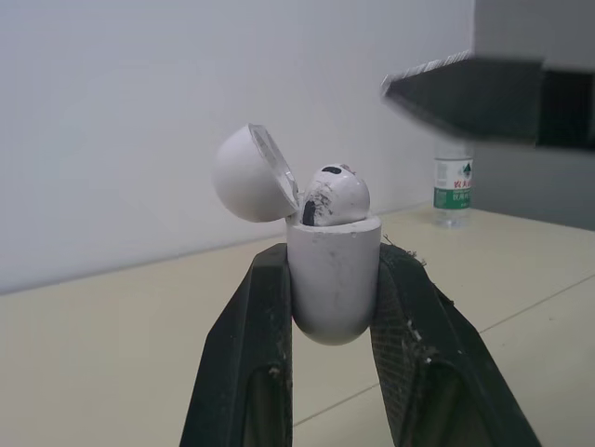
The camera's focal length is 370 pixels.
What's the length of the vector from the lid near 248,172 to the white earbud case near 333,270? A rough figure will do. Say it as you would aloud.
twenty-six millimetres
For a 30 millimetres opening, is the lid near 248,172 narrow enough? (Y/N)
Y
Range to the lid near 248,172? A rough figure will do. Say it as you would aloud.
seventy-two millimetres
Depth reading at the white earbud case near 333,270? A rough figure will do. Say it as you would aloud.
seventy-four millimetres
